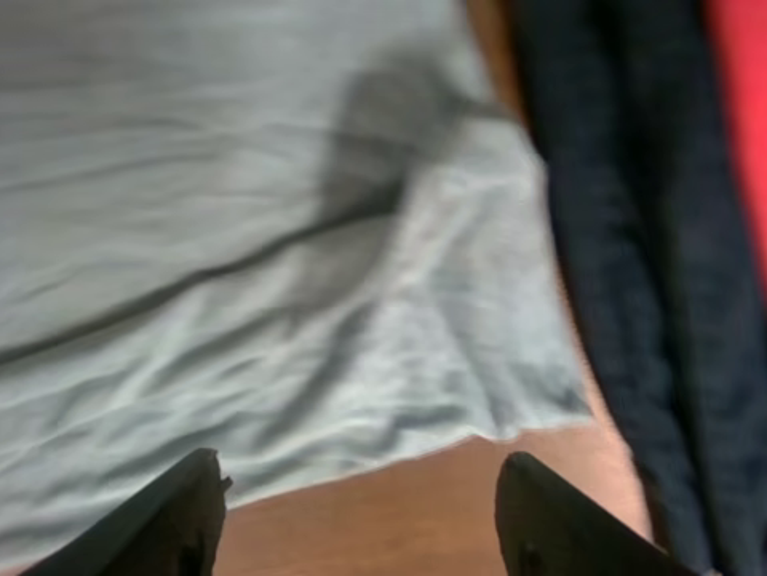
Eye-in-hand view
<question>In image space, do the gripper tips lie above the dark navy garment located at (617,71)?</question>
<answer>No.</answer>
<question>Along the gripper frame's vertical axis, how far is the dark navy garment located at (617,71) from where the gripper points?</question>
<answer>Move 6.5 cm up.</answer>
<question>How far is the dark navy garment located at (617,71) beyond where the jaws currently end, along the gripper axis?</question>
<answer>10.8 cm in the pointing direction.</answer>
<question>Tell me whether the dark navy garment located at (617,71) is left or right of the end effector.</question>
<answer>Looks like right.</answer>
